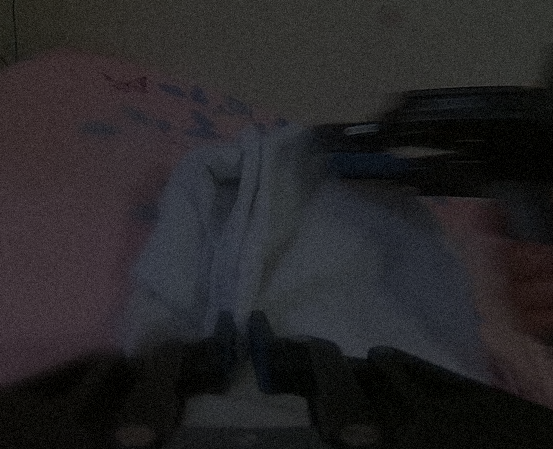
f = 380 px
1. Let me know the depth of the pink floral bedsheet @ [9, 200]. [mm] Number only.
184
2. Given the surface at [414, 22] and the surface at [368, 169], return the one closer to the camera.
surface at [368, 169]
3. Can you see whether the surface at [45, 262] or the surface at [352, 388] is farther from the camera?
surface at [45, 262]
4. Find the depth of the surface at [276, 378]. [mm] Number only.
92
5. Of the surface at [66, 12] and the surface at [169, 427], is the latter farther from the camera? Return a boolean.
False
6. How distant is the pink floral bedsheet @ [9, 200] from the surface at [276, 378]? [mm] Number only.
189
